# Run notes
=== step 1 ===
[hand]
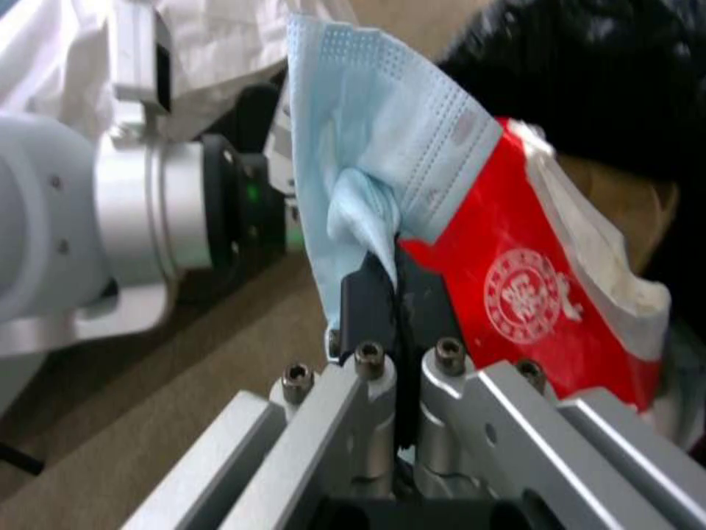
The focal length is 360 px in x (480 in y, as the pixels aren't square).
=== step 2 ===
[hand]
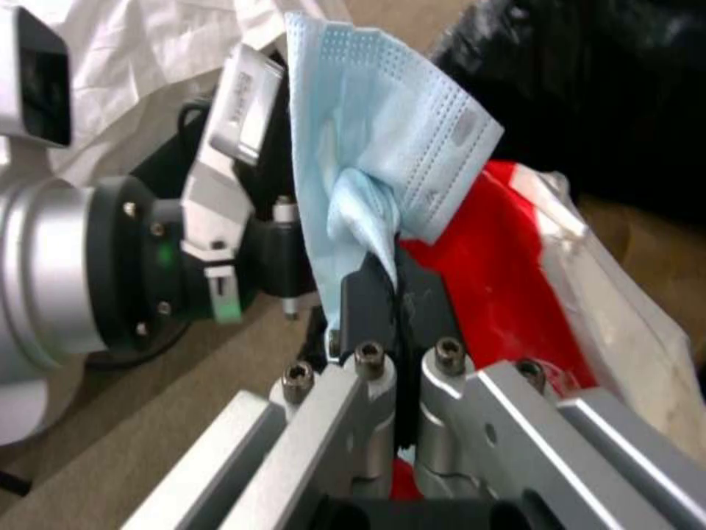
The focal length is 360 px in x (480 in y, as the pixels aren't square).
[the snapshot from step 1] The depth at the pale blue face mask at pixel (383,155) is 0.119 m.
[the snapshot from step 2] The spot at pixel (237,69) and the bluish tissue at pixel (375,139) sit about 0.100 m from each other.
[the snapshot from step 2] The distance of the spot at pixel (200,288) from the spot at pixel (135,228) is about 0.036 m.
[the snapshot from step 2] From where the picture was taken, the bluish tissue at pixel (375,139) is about 0.119 m away.
